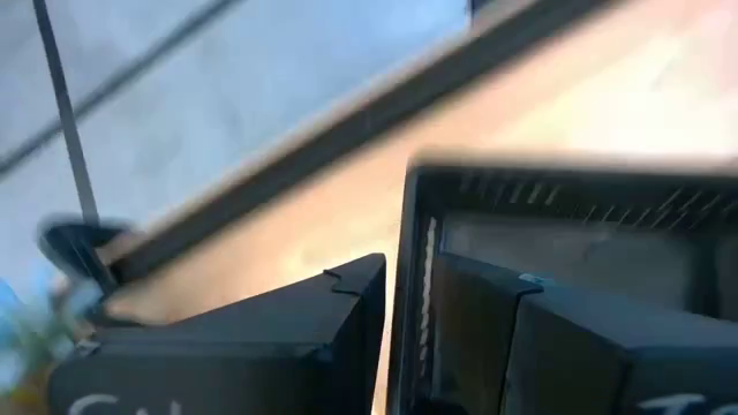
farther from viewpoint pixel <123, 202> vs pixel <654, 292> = pixel <123, 202>
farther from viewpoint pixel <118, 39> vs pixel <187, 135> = pixel <118, 39>
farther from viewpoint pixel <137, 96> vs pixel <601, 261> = pixel <137, 96>
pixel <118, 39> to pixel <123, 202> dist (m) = 0.75
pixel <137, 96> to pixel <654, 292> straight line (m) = 1.76
